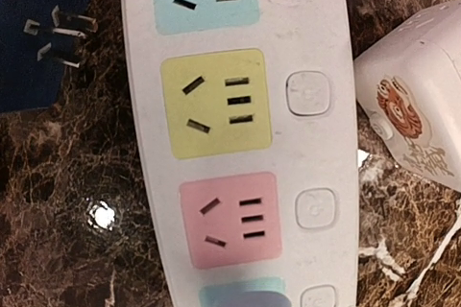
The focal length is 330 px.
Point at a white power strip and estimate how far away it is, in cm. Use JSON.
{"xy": [241, 65], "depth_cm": 10.1}
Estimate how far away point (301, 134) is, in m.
0.111
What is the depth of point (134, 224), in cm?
14.4
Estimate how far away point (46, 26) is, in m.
0.090
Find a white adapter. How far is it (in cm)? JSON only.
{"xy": [449, 91], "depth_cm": 8.4}
